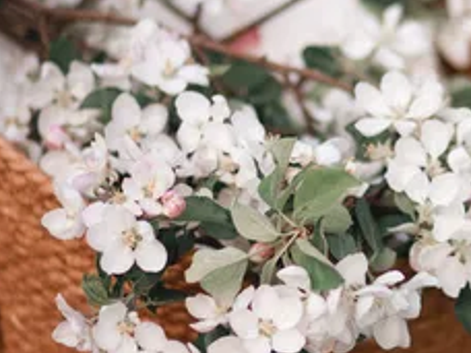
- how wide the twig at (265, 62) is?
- 0.7 cm
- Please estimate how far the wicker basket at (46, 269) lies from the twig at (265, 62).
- 18.7 cm
